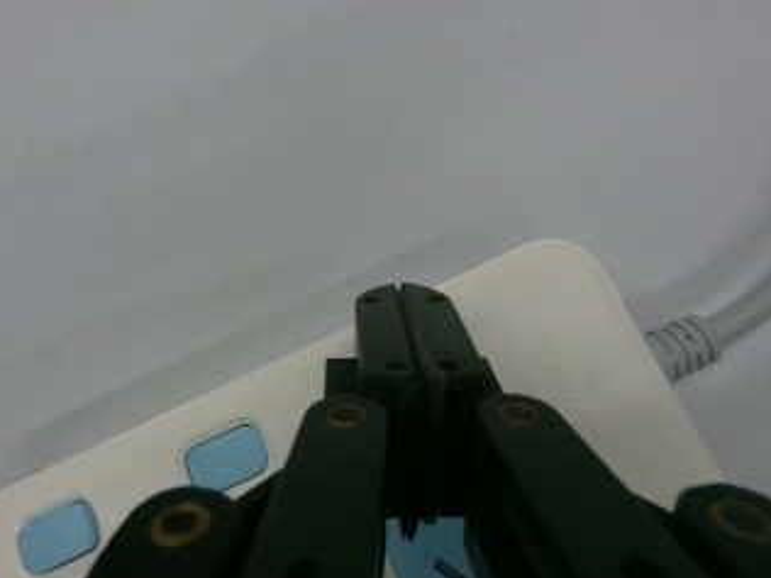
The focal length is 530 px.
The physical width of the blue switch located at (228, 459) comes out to 0.4 inches.
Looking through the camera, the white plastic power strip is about 4.5 inches away.
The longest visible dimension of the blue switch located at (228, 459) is 0.7 inches.
